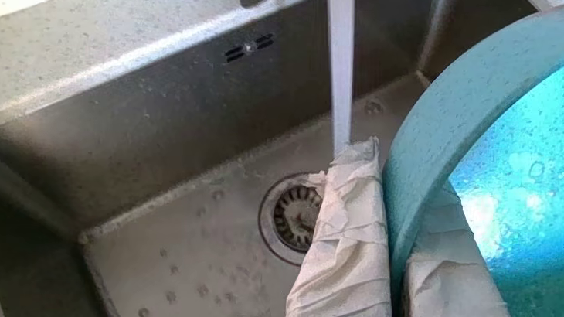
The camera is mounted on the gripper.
[request] Let me check the distance from point <482, 14> to the drain @ <293, 215>. (Unit: centimeters)
[reply] Between point <482, 14> and the drain @ <293, 215>, the distance is 30.7 cm.
[request] Of point <79, 86> and point <482, 14>, which one is farther from the camera?
[reply] Seen from the camera, of point <482, 14> and point <79, 86> the further one is point <482, 14>.
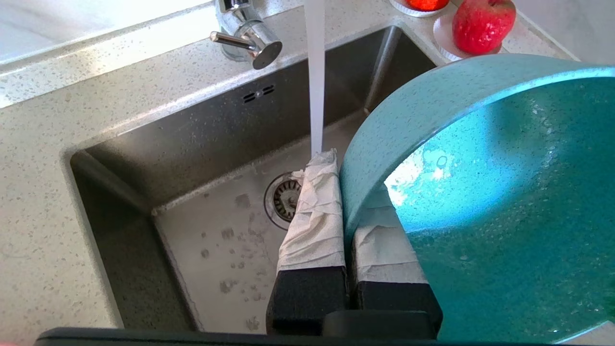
[request] Let me check the distance from point <168, 287> to the white saucer @ <446, 38>. (Unit: centimeters)
[reply] Between point <168, 287> and the white saucer @ <446, 38>, the distance is 55.5 cm.
[request] Of the white saucer @ <446, 38> and point <210, 184>, which one is farther from the camera?
[reply] Seen from the camera, of point <210, 184> and the white saucer @ <446, 38> the further one is point <210, 184>.
